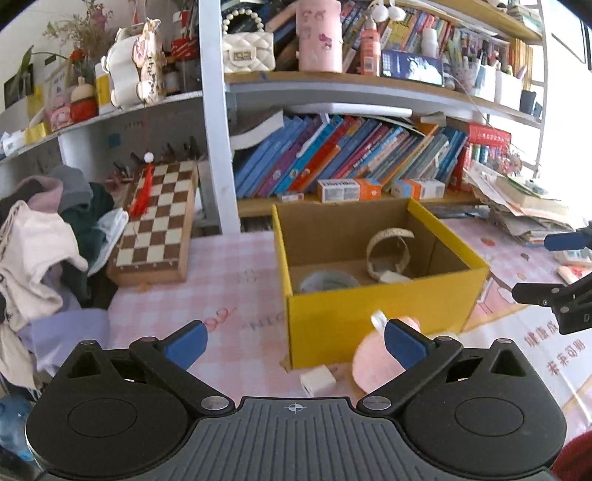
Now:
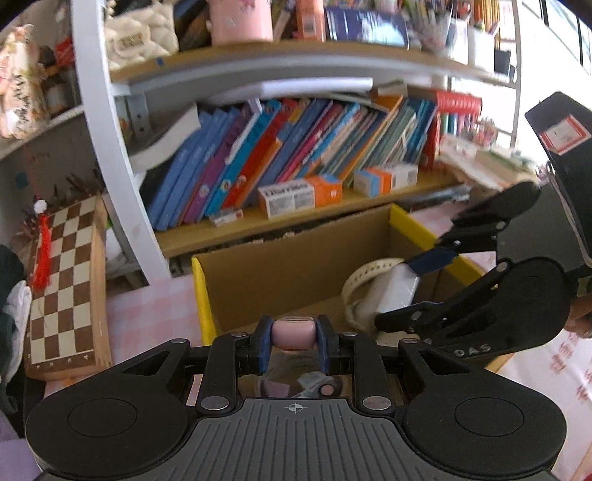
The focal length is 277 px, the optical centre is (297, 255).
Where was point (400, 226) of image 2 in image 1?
[416, 213]
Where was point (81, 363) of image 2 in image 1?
[164, 268]
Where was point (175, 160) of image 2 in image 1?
[259, 147]
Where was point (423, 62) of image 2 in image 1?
[456, 99]
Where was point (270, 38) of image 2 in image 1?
[340, 70]
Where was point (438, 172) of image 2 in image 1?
[464, 192]
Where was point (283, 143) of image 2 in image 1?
[341, 149]
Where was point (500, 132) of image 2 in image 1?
[523, 165]
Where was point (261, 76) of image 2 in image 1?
[331, 96]
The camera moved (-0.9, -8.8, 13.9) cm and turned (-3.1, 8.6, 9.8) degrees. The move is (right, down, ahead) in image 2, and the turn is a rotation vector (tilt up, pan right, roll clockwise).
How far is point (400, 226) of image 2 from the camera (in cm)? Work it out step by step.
In image 1: (416, 213)
Lens distortion: too large to triangulate
Depth ≈ 30.7 cm
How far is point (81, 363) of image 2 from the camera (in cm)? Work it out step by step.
In image 1: (164, 268)
Lens distortion: too large to triangulate
Depth ≈ 23.4 cm
